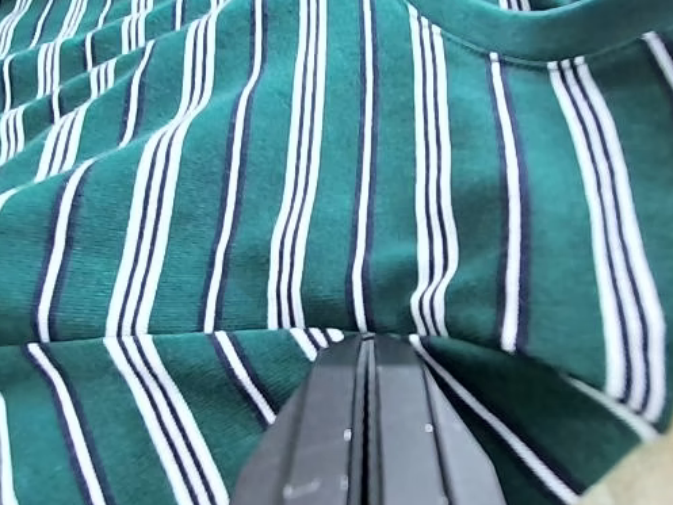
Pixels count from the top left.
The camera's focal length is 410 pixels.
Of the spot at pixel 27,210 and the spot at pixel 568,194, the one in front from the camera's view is the spot at pixel 568,194.
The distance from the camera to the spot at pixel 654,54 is 94mm.
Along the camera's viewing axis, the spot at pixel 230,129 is 123mm out.
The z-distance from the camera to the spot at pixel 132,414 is 94mm.
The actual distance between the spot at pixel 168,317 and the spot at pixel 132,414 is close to 24mm.
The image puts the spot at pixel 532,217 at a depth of 89mm.
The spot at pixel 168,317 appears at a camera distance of 105mm.
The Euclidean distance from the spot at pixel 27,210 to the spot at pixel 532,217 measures 131mm.
